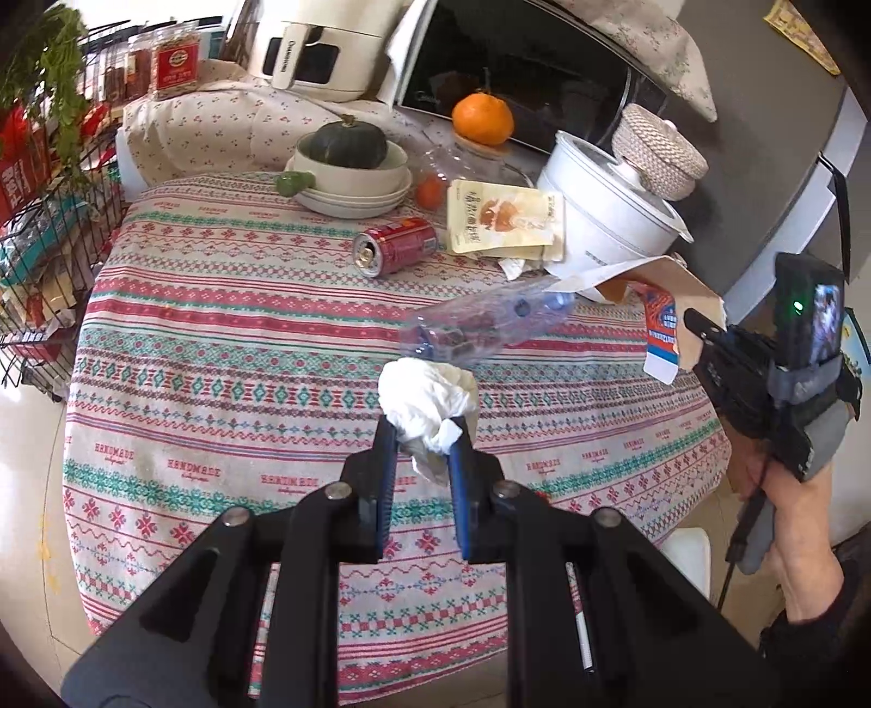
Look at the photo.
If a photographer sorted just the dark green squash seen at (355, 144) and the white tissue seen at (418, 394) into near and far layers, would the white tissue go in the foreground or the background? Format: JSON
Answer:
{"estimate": "the foreground"}
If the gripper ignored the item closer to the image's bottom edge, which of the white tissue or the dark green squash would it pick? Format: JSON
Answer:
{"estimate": "the dark green squash"}
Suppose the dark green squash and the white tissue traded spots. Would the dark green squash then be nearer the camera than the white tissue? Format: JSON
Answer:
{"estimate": "yes"}
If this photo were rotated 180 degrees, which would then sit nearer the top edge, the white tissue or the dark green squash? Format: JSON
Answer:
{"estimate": "the white tissue"}
